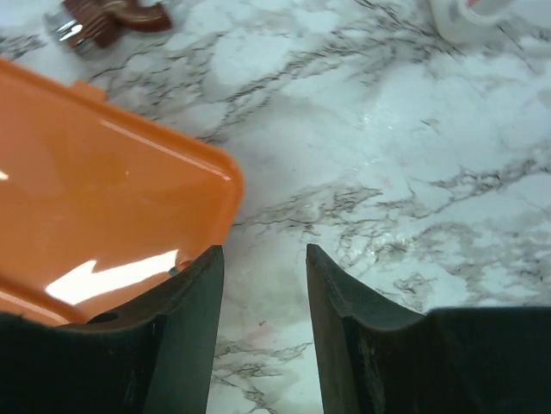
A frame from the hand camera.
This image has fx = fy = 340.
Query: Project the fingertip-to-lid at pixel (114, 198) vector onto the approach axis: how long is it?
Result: 0.07 meters
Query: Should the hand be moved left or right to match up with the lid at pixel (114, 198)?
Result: left
